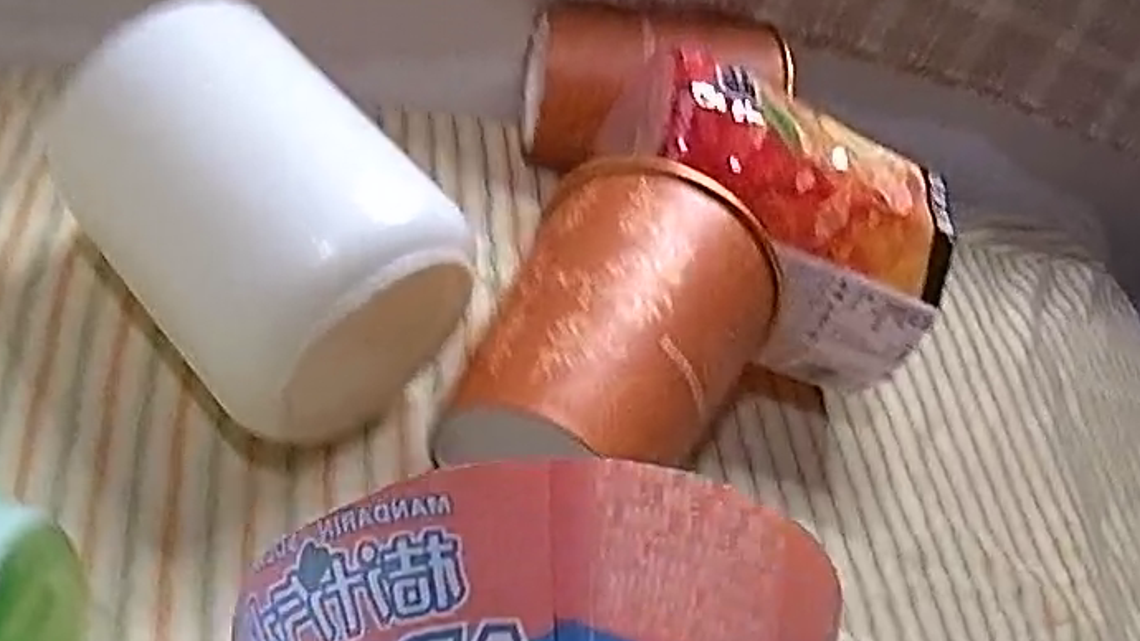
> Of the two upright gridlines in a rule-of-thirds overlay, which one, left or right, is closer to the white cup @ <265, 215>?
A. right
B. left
B. left
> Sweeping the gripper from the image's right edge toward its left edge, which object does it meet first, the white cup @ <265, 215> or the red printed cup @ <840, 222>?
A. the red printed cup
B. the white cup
A. the red printed cup
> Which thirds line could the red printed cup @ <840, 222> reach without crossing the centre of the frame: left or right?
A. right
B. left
A. right
